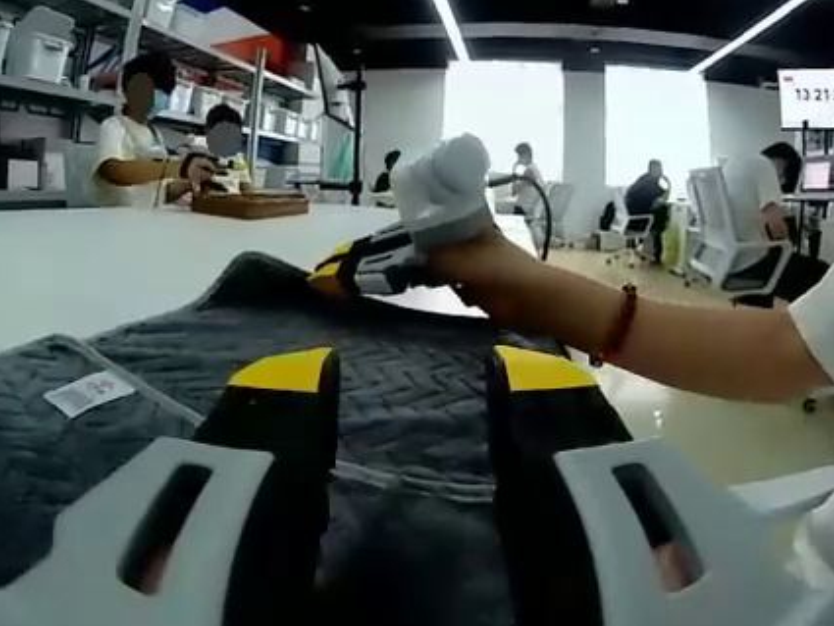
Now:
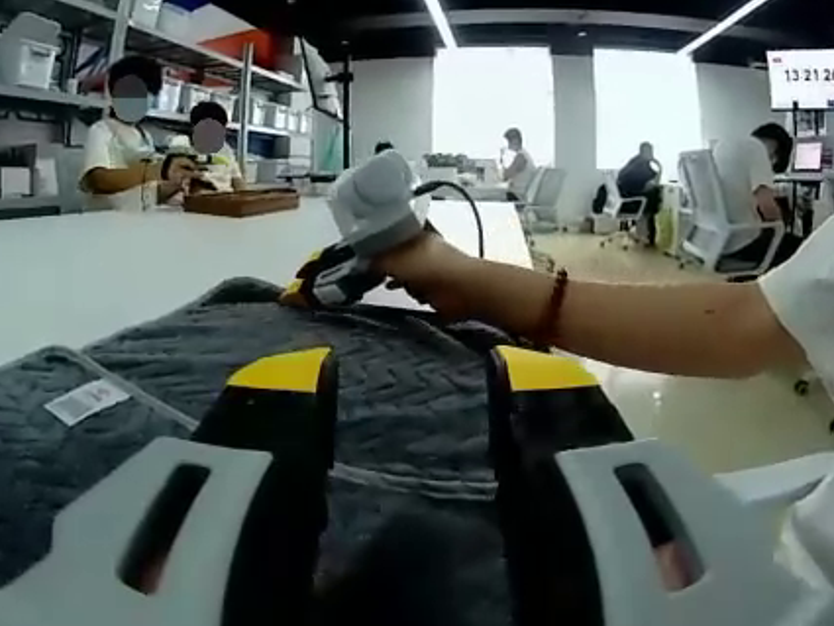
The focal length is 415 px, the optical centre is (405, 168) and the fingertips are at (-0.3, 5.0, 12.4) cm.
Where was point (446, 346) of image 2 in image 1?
[464, 351]
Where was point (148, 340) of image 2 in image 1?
[154, 334]
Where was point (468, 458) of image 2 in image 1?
[486, 461]
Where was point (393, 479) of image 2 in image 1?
[414, 482]
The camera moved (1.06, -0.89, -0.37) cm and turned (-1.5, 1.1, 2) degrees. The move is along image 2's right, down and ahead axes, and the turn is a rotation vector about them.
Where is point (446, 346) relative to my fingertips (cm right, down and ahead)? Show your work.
Same point in image 1: (464, 351)
Lens distortion: too large to triangulate
Depth: about 30.6 cm
Right of the camera: about 3.3 cm
Down from the camera: about 14.1 cm
From the fingertips = (right, down, depth) - fingertips = (3.3, 14.1, 30.6) - (-0.3, 5.0, 12.4) = (3.6, 9.1, 18.2) cm
Between the fingers? no
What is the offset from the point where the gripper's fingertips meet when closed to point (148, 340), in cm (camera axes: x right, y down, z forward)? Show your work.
Same point in image 1: (154, 334)
Lens distortion: too large to triangulate
Depth: about 26.7 cm
Right of the camera: about -20.8 cm
Down from the camera: about 13.9 cm
From the fingertips = (right, down, depth) - fingertips = (-20.8, 13.9, 26.7) - (-0.3, 5.0, 12.4) = (-20.5, 8.9, 14.3) cm
Between the fingers? no
